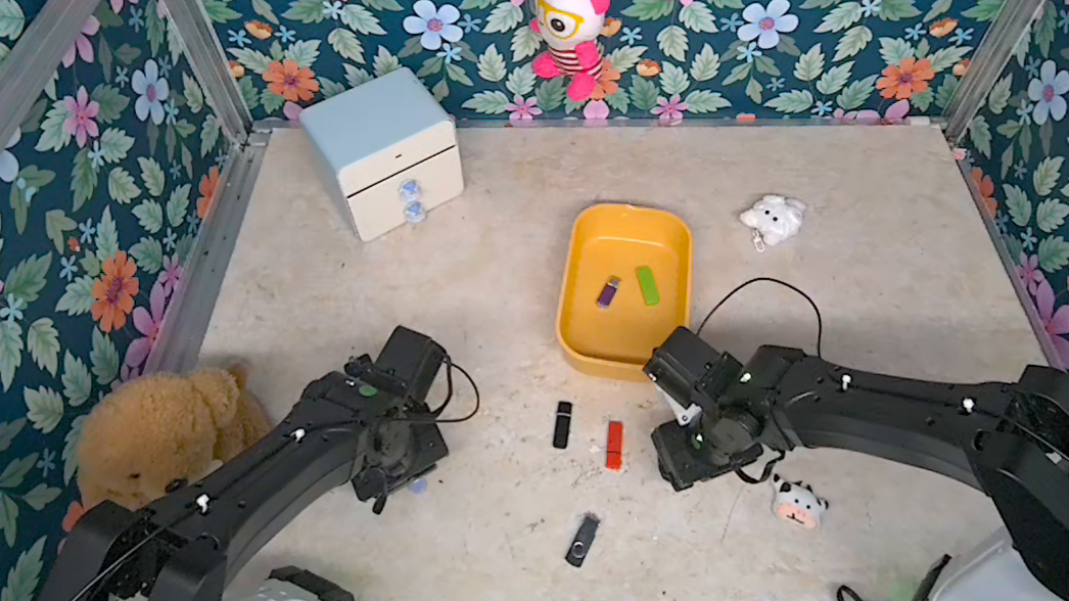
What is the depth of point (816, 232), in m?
1.105
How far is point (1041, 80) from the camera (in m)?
1.054
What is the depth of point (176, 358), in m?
0.999
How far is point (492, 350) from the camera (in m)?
0.978
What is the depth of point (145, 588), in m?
0.460
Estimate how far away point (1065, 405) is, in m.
0.474
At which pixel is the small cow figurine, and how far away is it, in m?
(799, 505), 0.825 m
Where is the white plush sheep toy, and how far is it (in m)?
(776, 221), 1.065 m
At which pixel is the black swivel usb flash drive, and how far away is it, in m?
(577, 551), 0.814 m
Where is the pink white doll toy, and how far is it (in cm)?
(571, 3), 97.9 cm
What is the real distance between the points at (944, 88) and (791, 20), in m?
0.308
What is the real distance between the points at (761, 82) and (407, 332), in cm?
74.3
